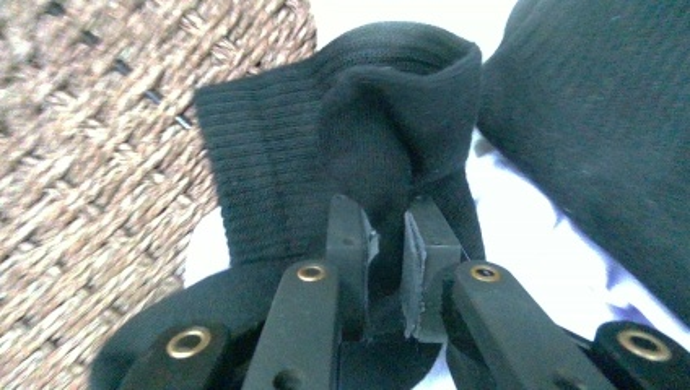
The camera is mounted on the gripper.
Operator: distance from camera to the spot at (46,151)?
A. 28 mm
B. 116 mm
C. 14 mm
D. 57 mm
Robot: B. 116 mm
Operator: Looking at this photo, what's the depth of the spot at (192,17)?
A. 160 mm
B. 111 mm
Robot: B. 111 mm
Operator: Compute the depth of the spot at (166,229) in camera coordinates.
A. 199 mm
B. 125 mm
C. 319 mm
D. 78 mm
Robot: B. 125 mm
Operator: How far does the spot at (49,293) lie from the point of view of this shot?
A. 279 mm
B. 187 mm
C. 126 mm
Robot: C. 126 mm
